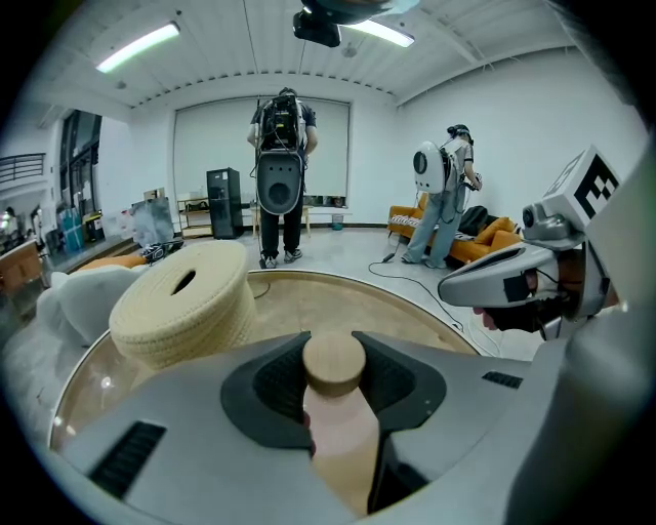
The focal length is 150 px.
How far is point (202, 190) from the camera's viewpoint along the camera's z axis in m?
2.281

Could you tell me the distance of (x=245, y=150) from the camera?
2371 mm

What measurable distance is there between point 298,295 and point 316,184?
3.061m

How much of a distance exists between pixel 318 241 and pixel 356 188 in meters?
1.599

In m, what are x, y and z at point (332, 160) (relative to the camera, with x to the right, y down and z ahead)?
(0.124, -1.992, 2.821)

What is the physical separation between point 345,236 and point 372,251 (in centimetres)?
76.1

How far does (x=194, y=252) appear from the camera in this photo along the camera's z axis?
0.651ft

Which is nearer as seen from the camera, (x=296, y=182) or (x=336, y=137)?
(x=296, y=182)

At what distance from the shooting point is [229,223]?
2.154 meters

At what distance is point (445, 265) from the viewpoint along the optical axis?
1480mm

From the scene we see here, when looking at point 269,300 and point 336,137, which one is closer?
point 269,300

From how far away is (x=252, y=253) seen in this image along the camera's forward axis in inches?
66.85

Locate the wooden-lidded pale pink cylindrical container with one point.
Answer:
(338,431)

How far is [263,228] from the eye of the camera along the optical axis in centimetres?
125.4

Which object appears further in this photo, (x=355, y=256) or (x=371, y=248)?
(x=371, y=248)

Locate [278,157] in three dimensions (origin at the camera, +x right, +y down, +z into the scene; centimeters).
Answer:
(-37.5, -79.1, 105.1)

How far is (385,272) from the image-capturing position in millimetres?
1378

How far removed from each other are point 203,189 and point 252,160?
1.077 metres
